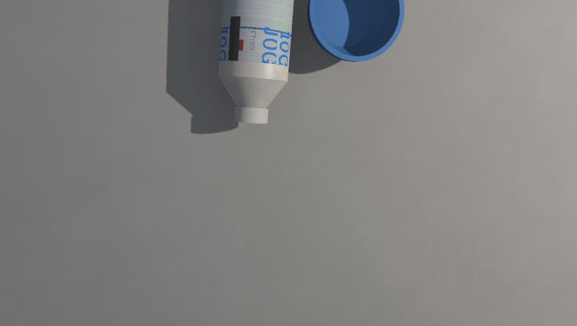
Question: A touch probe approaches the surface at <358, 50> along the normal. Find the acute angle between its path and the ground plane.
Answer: 24 degrees

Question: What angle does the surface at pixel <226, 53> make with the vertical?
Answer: 34 degrees

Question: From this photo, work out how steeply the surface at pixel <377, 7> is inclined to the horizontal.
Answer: 60 degrees

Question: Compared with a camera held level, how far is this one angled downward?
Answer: 76 degrees

